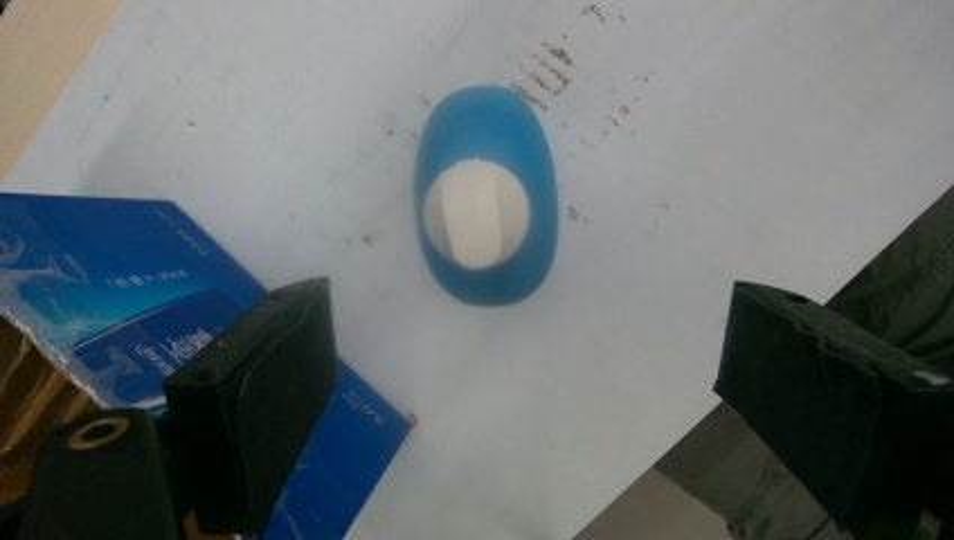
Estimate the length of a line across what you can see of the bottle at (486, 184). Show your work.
Real size ~ 8.2 cm
Endpoints: (486, 86), (486, 304)
Apparent size = 304 - 86 = 218 px
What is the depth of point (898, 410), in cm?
6.2
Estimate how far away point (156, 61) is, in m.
0.352
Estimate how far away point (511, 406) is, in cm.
35.0
